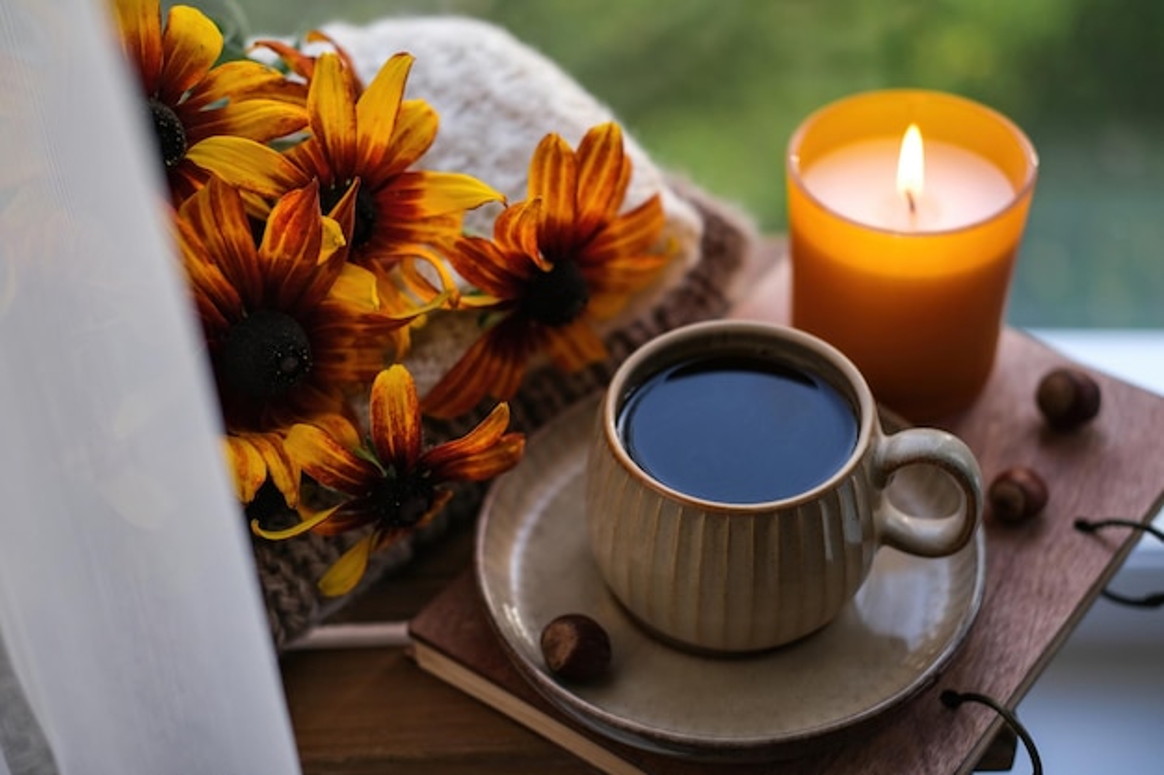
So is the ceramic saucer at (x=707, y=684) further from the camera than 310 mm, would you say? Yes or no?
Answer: yes
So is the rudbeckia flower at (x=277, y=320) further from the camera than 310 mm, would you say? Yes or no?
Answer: yes
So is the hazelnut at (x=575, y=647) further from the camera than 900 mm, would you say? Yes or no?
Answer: no
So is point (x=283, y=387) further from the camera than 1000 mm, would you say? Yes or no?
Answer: no
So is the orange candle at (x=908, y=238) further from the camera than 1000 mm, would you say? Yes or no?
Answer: no
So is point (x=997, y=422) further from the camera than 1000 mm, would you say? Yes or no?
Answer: no
